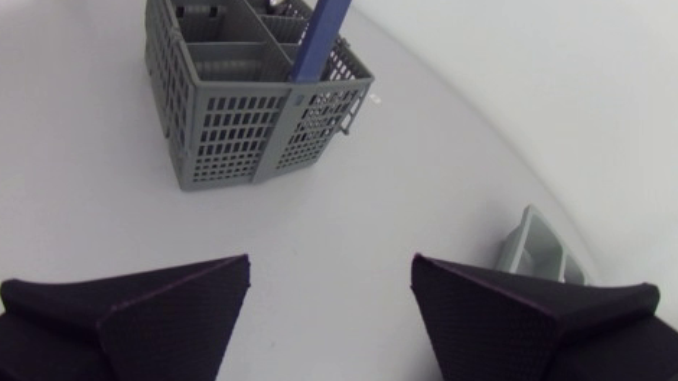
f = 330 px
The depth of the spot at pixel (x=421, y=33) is 65.3 centimetres.
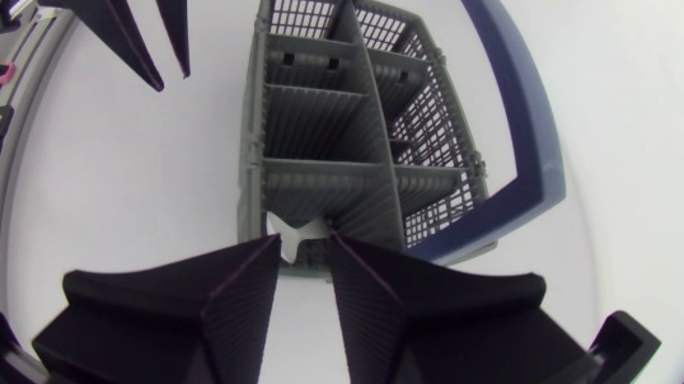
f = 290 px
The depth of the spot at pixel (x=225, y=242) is 22.6 centimetres.
